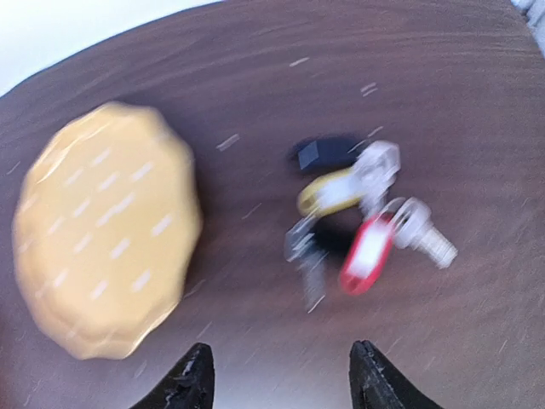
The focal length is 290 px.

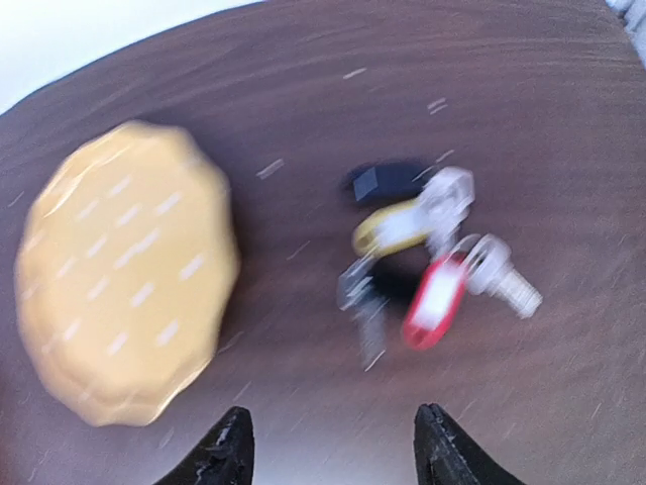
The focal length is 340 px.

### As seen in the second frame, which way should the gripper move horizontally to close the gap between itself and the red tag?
right

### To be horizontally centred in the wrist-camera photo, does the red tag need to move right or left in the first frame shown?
left

